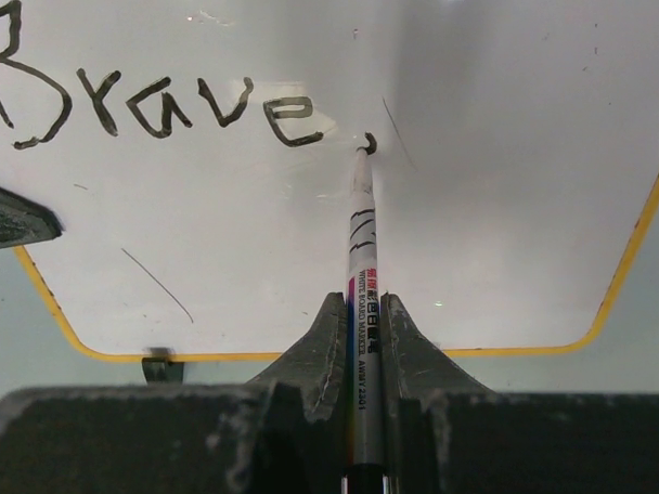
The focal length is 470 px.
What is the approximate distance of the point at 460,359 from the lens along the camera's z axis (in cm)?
28.3

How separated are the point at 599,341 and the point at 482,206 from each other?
15.3cm

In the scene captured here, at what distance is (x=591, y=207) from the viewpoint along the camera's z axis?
0.635 feet

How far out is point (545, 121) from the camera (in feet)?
0.563

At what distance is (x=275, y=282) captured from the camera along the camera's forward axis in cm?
23.3

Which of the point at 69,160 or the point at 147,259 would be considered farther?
the point at 147,259

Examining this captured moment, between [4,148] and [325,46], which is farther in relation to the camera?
[4,148]

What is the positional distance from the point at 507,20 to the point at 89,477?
168mm

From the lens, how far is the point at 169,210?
0.688ft

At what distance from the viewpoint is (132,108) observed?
0.181 metres

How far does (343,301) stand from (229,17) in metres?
0.102

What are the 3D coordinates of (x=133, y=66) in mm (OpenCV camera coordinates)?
(-69, -64, 171)

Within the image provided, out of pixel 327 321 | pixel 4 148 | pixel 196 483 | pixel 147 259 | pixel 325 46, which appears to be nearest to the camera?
pixel 196 483

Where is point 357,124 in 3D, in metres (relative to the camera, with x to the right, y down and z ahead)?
(0.011, -0.047, 0.178)

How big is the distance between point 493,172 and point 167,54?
0.130m

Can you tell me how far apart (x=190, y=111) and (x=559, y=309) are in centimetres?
19.7

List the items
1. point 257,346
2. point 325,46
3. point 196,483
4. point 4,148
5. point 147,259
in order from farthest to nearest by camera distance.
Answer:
point 257,346
point 147,259
point 4,148
point 325,46
point 196,483

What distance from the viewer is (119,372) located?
0.302 meters

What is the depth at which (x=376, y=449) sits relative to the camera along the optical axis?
0.311 feet

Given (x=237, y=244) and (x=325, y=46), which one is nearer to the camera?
(x=325, y=46)

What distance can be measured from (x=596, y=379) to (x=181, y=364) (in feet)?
0.839

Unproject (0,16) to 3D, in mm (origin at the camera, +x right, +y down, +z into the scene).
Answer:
(-108, -76, 163)

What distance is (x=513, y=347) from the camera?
0.823 ft
